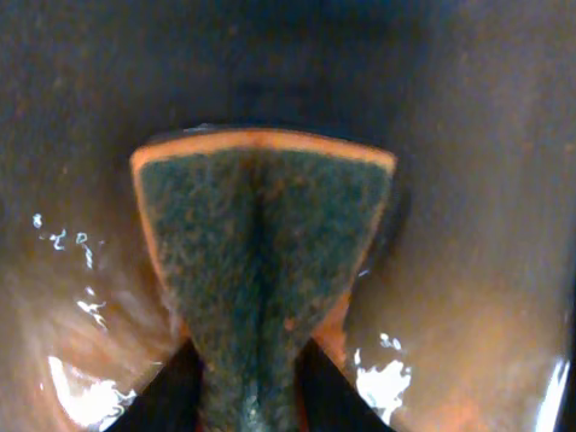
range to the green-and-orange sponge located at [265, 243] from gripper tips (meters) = 0.031
